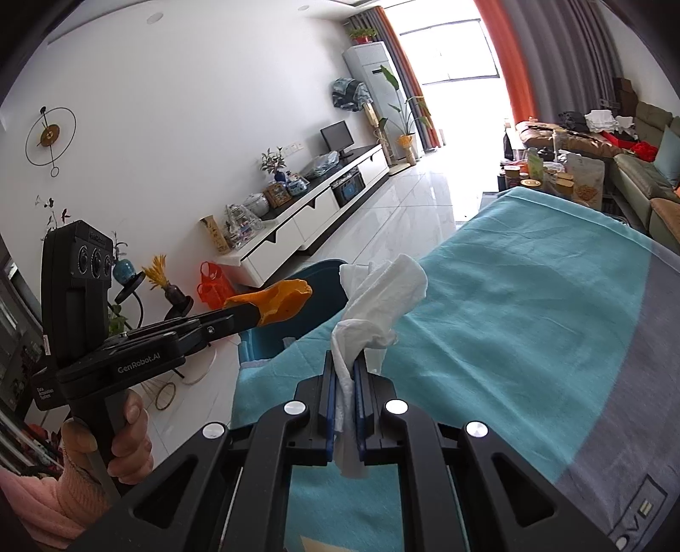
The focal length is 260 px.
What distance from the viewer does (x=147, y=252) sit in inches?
51.32

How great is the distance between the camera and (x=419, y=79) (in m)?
2.406

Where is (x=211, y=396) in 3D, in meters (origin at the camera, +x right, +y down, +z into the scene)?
(-0.715, 0.561, 1.217)

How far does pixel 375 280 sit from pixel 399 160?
10.614 feet

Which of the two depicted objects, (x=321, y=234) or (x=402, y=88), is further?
(x=402, y=88)

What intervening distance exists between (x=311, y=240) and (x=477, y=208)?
48.91 inches

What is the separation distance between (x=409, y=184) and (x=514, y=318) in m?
2.477

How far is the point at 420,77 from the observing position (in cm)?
243.6

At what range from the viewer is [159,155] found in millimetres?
1230

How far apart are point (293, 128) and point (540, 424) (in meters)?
2.521

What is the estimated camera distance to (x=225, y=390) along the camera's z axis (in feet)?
3.997

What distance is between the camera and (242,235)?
1654mm

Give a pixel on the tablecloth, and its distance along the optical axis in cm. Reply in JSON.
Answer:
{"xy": [531, 322], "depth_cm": 15.7}

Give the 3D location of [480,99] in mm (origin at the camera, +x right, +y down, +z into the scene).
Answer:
(1755, -2478, 2278)

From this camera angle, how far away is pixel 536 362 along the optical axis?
0.442 ft

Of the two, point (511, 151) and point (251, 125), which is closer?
point (511, 151)

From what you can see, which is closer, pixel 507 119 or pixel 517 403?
pixel 517 403

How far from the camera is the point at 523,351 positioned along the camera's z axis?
145 millimetres
